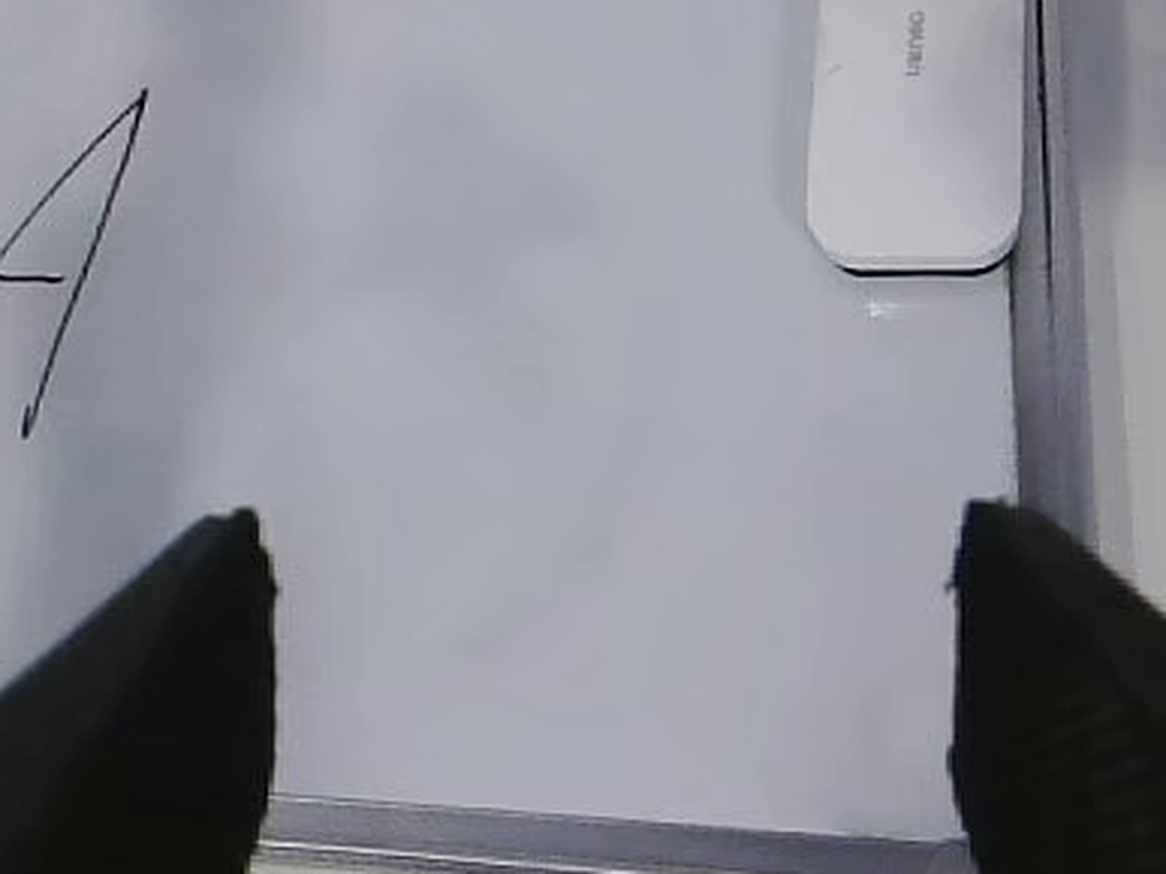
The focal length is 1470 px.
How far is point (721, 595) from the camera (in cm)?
41.6
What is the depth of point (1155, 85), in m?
0.452
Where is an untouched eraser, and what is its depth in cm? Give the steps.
Position in the image: (923, 70)
Edge pixels: (811, 75), (1024, 80)
Apparent span = sqrt((1024 - 811)**2 + (80 - 75)**2) = 213 px
Real span ~ 6.3 cm
Depth = focal length * real span / apparent span = 1470 * 6.3 / 213 = 43.5 cm
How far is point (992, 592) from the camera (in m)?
0.108
